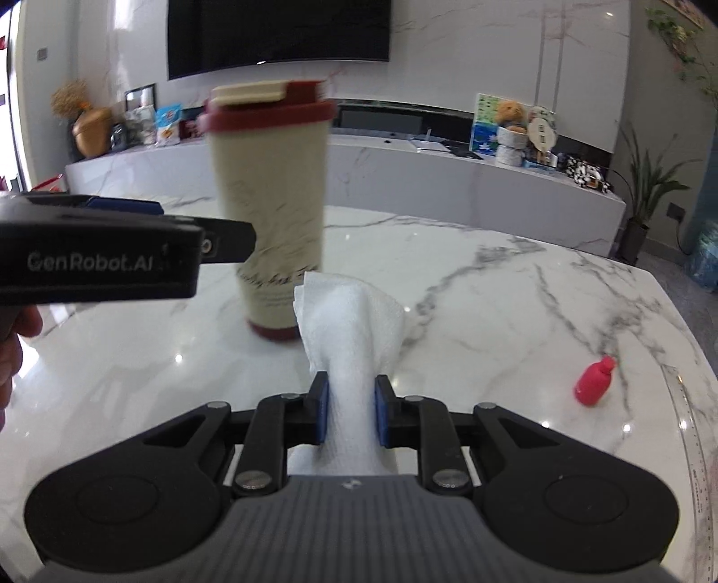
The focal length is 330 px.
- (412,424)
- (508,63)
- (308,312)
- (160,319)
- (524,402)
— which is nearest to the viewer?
(412,424)

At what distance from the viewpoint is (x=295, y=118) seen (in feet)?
0.53

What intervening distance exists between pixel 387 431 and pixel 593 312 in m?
0.35

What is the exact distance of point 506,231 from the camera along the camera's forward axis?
1408 mm

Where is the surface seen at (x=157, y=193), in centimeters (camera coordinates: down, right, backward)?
(-63.6, -114.0, -165.6)

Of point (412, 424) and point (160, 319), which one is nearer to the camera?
point (412, 424)

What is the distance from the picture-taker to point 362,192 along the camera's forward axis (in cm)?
145.8

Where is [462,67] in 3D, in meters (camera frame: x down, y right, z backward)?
(-1.090, 0.511, -1.224)

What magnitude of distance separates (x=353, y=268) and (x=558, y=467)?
31.9cm

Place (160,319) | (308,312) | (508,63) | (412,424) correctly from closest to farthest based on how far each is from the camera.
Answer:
(412,424) < (308,312) < (160,319) < (508,63)

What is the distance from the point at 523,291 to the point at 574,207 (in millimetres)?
1283

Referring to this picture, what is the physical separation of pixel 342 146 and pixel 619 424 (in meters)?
1.41

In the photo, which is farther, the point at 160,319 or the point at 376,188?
the point at 376,188

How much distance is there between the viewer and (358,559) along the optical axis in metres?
0.04

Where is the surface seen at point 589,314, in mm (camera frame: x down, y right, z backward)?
(13, 269, -313)

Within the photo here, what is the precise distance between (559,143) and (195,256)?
1.81 m

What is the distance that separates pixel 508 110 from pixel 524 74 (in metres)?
0.24

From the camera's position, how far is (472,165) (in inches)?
50.19

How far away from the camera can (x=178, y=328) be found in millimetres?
276

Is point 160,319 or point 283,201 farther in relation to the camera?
point 160,319

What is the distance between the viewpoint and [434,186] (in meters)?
1.37

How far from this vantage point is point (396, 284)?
341 mm

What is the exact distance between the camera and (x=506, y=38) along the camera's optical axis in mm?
1072
